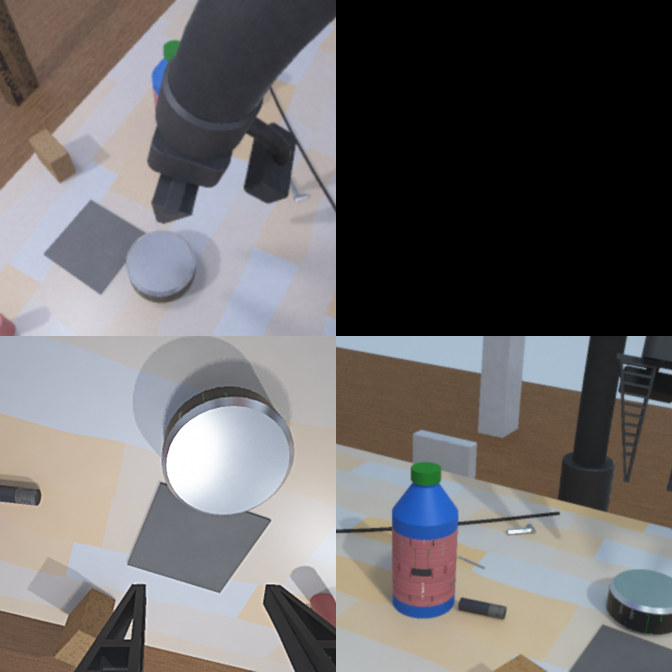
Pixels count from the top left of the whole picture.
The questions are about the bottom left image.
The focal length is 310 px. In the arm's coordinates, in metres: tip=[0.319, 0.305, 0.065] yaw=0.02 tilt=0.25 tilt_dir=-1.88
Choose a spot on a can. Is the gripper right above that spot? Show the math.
Can: at (226, 451)
Going straight down, the gripper lands at: (195, 452)
Gap right in the image: about 0.019 m
Gap up in the image: about 0.002 m
Image right, in the arm's axes = (cos(yaw), sin(yaw)) = (cos(0.02), sin(0.02)) = (1.000, 0.020)
Image up, in the arm's axes = (-sin(yaw), cos(yaw)) = (-0.020, 1.000)
Move = gap right * image right + gap up * image up = 0.019 * (1.000, 0.020) + 0.002 * (-0.020, 1.000) = (0.019, 0.002) m
Goal = tip + move = (0.319, 0.305) + (0.019, 0.002) = (0.338, 0.307) m
Length of the move = sqrt(0.019^2 + 0.002^2) = 0.019 m
Lined up (within 0.02 m)? 0.019 < 0.02, so yes
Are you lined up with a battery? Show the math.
Battery: at (8, 494)
Going straight down, the gripper lands at: (195, 452)
Gap right in the image: about -0.149 m
Gap up in the image: about -0.053 m
Image right, in the arm's axes = (cos(yaw), sin(yaw)) = (cos(0.02), sin(0.02)) = (1.000, 0.020)
Image up, in the arm's axes = (-sin(yaw), cos(yaw)) = (-0.020, 1.000)
Move = gap right * image right + gap up * image up = -0.149 * (1.000, 0.020) + (-0.053) * (-0.020, 1.000) = (-0.148, -0.056) m
Goal = tip + move = (0.319, 0.305) + (-0.148, -0.056) = (0.171, 0.249) m
Length of the move = sqrt((-0.148)^2 + (-0.056)^2) = 0.158 m
Lined up (within 0.02 m)? 0.158 >= 0.02, so no
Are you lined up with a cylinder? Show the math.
Cylinder: at (329, 611)
Going straight down, the gripper lands at: (195, 452)
Gap right in the image: about 0.135 m
Gap up in the image: about -0.159 m
Image right, in the arm's axes = (cos(yaw), sin(yaw)) = (cos(0.02), sin(0.02)) = (1.000, 0.020)
Image up, in the arm's axes = (-sin(yaw), cos(yaw)) = (-0.020, 1.000)
Move = gap right * image right + gap up * image up = 0.135 * (1.000, 0.020) + (-0.159) * (-0.020, 1.000) = (0.138, -0.156) m
Goal = tip + move = (0.319, 0.305) + (0.138, -0.156) = (0.457, 0.149) m
Length of the move = sqrt(0.138^2 + (-0.156)^2) = 0.208 m
Lined up (within 0.02 m)? 0.208 >= 0.02, so no
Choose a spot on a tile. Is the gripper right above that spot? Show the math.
Tile: at (194, 542)
Going straight down, the gripper lands at: (195, 452)
Gap right in the image: about 0.007 m
Gap up in the image: about -0.103 m
Image right, in the arm's axes = (cos(yaw), sin(yaw)) = (cos(0.02), sin(0.02)) = (1.000, 0.020)
Image up, in the arm's axes = (-sin(yaw), cos(yaw)) = (-0.020, 1.000)
Move = gap right * image right + gap up * image up = 0.007 * (1.000, 0.020) + (-0.103) * (-0.020, 1.000) = (0.009, -0.103) m
Goal = tip + move = (0.319, 0.305) + (0.009, -0.103) = (0.328, 0.202) m
Length of the move = sqrt(0.009^2 + (-0.103)^2) = 0.103 m
Lined up (within 0.02 m)? 0.103 >= 0.02, so no
